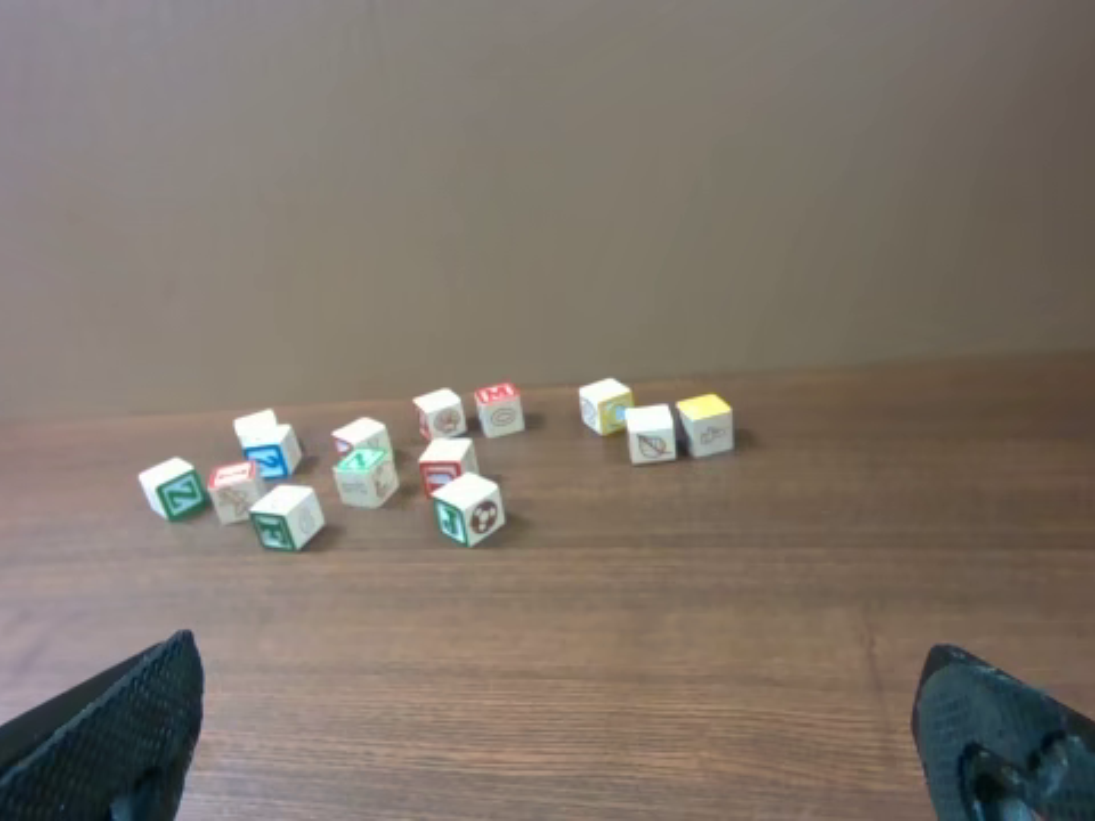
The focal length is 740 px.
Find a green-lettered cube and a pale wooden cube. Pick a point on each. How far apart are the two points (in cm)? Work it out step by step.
Green-lettered cube: pixel (172, 486), depth ≈ 52.1 cm
Pale wooden cube: pixel (466, 500), depth ≈ 44.2 cm
Offset across the image ≈ 21.9 cm
Depth offset = 52.1 - 44.2 = 7.9 cm
Distance = √(offset across the image² + depth offset²) = √(21.9² + 7.9²) = 23.3 cm
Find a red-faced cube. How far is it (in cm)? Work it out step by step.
Pixel: (445, 459)
Edges: (420, 474), (473, 447)
Size in pixels = √((473 - 420)² + (474 - 447)²) = 59 px
Actual size ≈ 3.9 cm
Depth = focal length × actual size / size in pixels = 740 × 3.9 / 59 = 48.9 cm
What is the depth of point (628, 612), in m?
0.376
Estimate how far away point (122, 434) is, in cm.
68.5
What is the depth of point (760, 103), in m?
0.530
